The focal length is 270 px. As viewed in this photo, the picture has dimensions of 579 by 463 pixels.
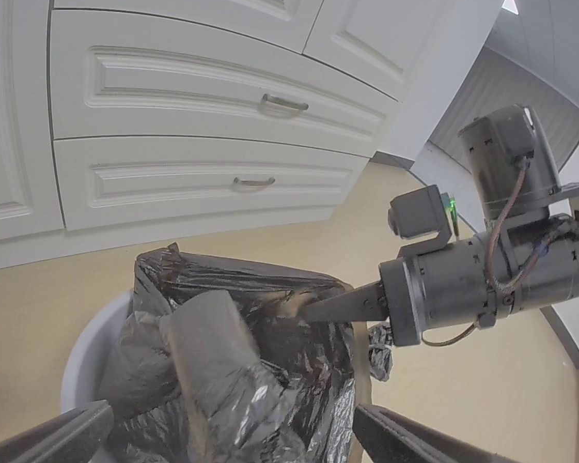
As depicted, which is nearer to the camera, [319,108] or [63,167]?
[63,167]

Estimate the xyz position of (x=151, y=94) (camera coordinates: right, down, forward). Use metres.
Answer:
(-0.195, -0.214, 0.350)

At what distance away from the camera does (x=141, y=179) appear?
1.424ft

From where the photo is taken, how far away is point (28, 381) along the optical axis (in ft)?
0.776

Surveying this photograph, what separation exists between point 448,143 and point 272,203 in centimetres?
526.7

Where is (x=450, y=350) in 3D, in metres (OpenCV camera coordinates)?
(0.514, 0.343, 0.735)

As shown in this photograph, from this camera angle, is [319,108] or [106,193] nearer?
[106,193]

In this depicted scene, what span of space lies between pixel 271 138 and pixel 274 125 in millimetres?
29

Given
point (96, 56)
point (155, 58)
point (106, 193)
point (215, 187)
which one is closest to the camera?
point (96, 56)

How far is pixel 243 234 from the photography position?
2.357ft

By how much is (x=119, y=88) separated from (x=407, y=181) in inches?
80.87

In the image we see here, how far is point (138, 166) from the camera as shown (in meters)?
0.413

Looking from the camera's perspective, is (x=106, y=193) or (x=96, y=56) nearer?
(x=96, y=56)

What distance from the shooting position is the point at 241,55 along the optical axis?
0.396m

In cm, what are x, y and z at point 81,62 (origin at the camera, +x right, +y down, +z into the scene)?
(-25.3, -23.7, 25.7)

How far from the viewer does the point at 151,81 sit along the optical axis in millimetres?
338

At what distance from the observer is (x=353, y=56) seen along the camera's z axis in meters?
0.526

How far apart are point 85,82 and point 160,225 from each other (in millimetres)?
326

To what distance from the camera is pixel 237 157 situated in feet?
1.770

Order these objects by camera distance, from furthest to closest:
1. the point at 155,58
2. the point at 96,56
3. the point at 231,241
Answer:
1. the point at 231,241
2. the point at 155,58
3. the point at 96,56

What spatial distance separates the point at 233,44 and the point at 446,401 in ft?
2.910

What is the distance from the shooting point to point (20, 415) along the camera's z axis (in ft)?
0.642

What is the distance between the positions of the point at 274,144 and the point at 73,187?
40.1cm
